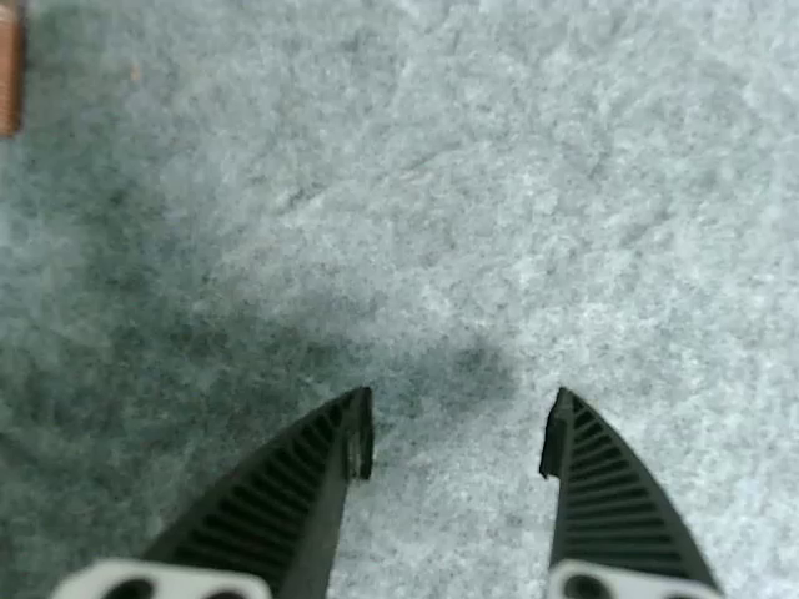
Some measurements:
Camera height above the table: 13.6 centimeters
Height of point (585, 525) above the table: 4.9 centimeters
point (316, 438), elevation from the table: 2.4 centimeters
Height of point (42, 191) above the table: 0.0 centimeters
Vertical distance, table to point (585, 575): 6.3 centimeters
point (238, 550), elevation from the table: 4.9 centimeters
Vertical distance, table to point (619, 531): 5.2 centimeters
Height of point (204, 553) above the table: 5.1 centimeters
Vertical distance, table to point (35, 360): 0.0 centimeters
